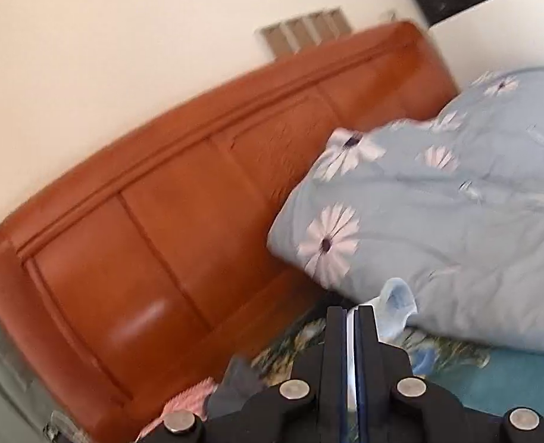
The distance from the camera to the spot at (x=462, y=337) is 51.6 cm.
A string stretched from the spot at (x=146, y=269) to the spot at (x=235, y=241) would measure 22.5 cm.
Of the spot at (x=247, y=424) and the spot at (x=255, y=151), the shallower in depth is the spot at (x=247, y=424).
